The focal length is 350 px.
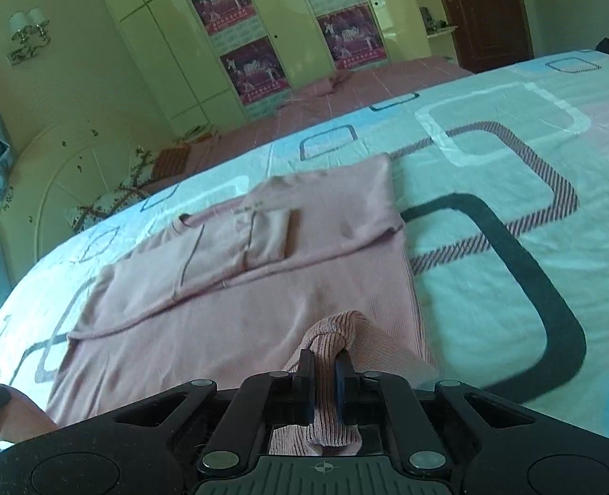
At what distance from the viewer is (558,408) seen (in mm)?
162

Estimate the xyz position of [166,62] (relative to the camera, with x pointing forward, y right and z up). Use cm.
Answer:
(225.6, -105.1, 140.9)

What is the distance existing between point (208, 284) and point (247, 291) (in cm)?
5.6

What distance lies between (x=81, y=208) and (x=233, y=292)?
1.453 metres

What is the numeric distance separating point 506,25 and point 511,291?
3.395 meters

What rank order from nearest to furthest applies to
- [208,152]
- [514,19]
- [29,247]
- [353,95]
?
1. [29,247]
2. [353,95]
3. [208,152]
4. [514,19]

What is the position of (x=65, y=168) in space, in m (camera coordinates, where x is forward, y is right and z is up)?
(1.386, -1.154, 0.400)

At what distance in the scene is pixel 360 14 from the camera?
208.3 cm

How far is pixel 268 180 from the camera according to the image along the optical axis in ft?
1.778

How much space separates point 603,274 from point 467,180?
0.203 meters

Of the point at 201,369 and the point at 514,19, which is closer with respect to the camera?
the point at 201,369

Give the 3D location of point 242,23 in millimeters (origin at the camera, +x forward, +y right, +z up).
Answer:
(2117, -462, 1597)

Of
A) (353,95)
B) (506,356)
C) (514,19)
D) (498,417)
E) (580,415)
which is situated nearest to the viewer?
(498,417)

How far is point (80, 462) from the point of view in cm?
4.6

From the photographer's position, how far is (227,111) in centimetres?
252.3

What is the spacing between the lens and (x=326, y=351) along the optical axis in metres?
0.130

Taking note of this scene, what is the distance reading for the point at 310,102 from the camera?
1.752 metres

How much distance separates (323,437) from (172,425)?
6.9cm

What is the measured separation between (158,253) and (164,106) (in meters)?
2.412

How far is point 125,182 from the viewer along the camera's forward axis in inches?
70.11

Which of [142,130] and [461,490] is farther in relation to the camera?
[142,130]

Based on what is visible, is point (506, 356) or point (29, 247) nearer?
point (506, 356)

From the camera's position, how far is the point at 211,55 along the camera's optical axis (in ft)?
7.411
